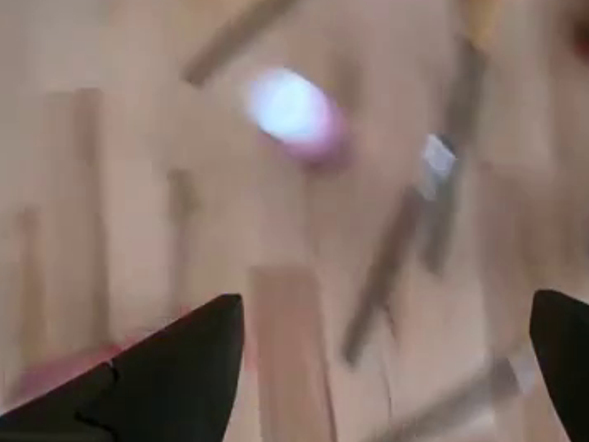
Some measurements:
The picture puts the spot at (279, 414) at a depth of 31 centimetres.
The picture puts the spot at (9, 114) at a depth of 36 centimetres.
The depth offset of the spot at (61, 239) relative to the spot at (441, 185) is 5 centimetres.
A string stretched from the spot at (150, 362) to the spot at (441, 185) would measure 25 centimetres.
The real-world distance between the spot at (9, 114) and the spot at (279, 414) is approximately 25 centimetres.
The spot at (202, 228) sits 33 centimetres from the camera.
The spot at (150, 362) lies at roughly 8 centimetres from the camera.
